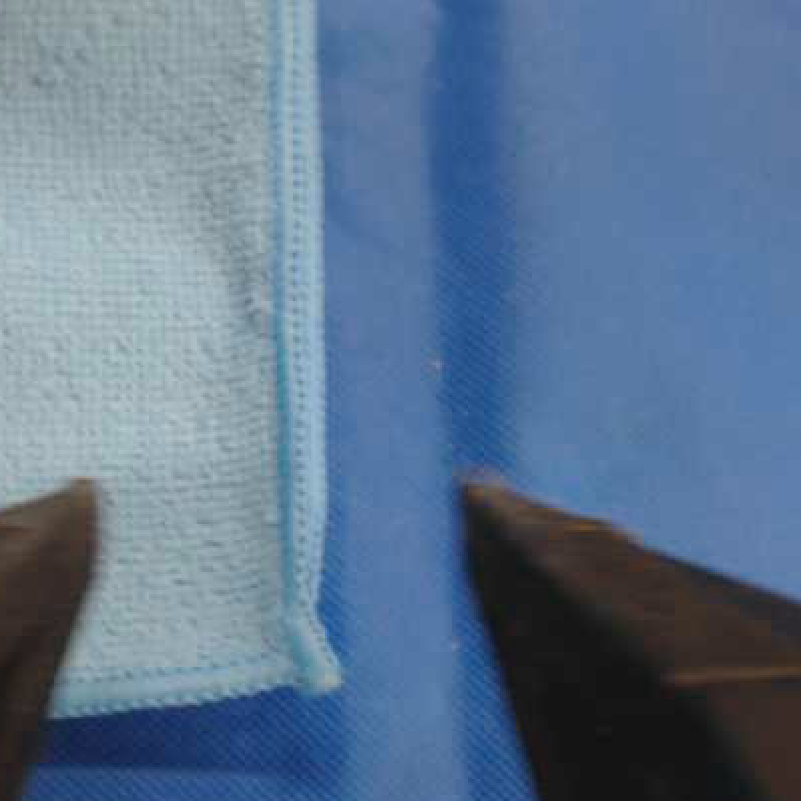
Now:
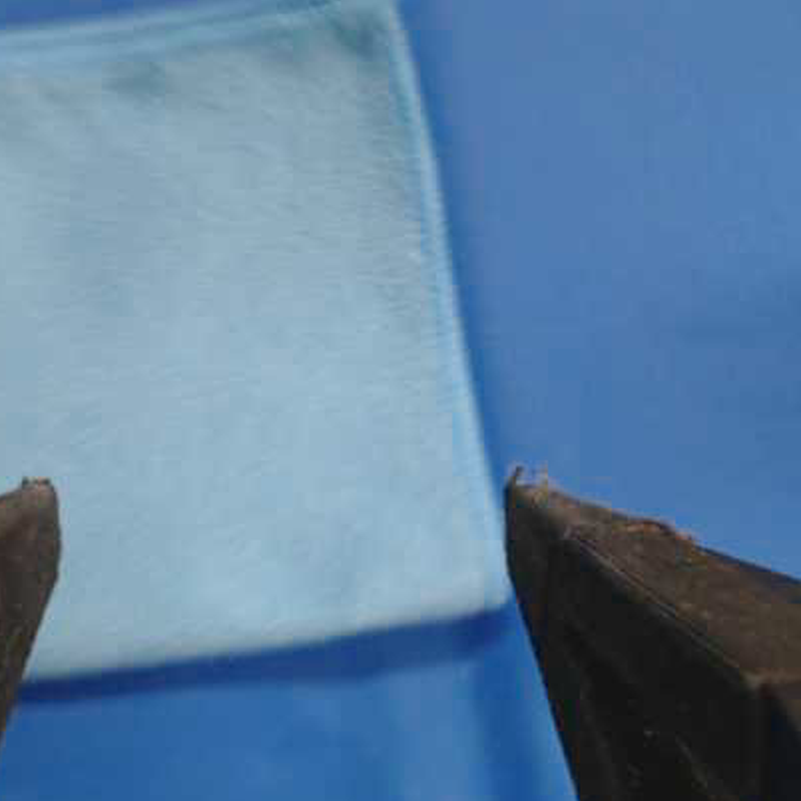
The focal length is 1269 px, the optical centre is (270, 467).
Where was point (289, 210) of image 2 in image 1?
out of view
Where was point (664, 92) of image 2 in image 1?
out of view
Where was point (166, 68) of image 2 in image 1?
out of view
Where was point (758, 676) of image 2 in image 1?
on the gripper
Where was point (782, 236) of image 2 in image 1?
out of view
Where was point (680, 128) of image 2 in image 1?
out of view
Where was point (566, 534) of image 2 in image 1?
on the gripper
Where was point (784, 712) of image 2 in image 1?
on the gripper
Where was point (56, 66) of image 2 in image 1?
out of view
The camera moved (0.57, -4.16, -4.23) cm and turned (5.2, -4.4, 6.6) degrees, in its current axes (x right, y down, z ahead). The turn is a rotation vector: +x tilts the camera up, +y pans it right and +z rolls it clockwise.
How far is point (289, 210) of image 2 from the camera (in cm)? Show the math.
Same point in image 1: out of view, so can't triangulate
Depth ≈ 27.1 cm
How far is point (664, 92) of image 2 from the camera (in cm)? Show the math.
Same point in image 1: out of view, so can't triangulate
Depth ≈ 28.3 cm
